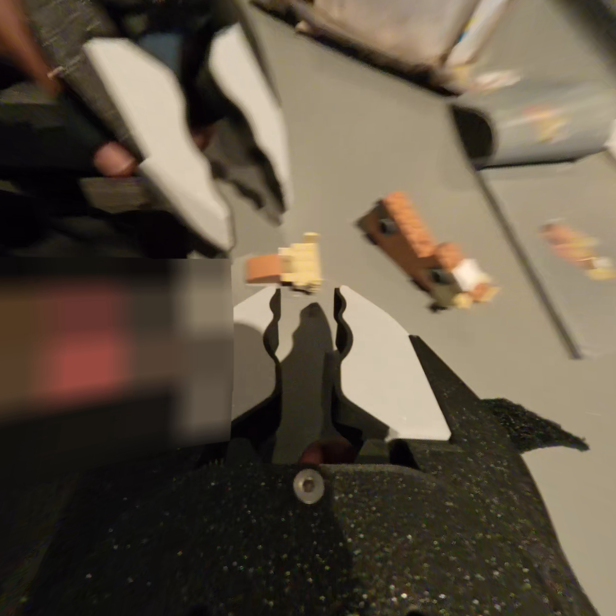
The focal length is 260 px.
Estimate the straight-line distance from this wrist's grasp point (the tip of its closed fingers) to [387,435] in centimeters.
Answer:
9.3

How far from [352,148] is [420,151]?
6.8 centimetres

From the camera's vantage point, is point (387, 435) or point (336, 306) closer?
point (387, 435)

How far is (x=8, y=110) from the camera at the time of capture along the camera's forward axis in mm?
211

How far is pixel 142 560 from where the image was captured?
0.04 m

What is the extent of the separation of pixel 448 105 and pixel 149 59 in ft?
0.98

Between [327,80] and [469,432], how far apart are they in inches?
13.16

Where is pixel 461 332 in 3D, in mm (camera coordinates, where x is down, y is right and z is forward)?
(18, 114, 191)

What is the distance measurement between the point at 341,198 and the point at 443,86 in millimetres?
210

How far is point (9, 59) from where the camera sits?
11.1cm

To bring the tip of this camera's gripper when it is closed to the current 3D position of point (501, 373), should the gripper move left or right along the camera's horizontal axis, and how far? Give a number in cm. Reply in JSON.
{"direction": "right", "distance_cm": 13.8}

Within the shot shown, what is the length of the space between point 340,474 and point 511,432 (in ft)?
0.26

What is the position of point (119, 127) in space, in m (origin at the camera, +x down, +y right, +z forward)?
(-0.074, -0.077, 0.106)

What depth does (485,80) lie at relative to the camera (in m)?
0.30

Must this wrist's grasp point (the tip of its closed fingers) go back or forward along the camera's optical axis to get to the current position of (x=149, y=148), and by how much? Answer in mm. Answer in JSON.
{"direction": "back", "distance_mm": 31}

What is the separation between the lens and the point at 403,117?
263 mm

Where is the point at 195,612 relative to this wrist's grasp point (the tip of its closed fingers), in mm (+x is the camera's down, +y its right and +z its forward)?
(53, -16, -107)

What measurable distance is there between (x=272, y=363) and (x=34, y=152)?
261mm

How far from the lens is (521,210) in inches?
9.30

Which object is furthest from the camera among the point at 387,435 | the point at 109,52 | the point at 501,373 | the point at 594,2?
the point at 594,2

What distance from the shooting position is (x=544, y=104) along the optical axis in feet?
0.77

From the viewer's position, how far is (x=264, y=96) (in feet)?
0.49

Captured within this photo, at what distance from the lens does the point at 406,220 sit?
0.570 feet

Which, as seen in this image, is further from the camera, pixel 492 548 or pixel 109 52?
pixel 109 52

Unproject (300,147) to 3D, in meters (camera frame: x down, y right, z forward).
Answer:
(-0.143, -0.007, 0.230)

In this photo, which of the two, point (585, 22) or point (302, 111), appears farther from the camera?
point (585, 22)

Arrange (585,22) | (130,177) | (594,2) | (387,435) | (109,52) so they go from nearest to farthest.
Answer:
(387,435) < (109,52) < (130,177) < (585,22) < (594,2)
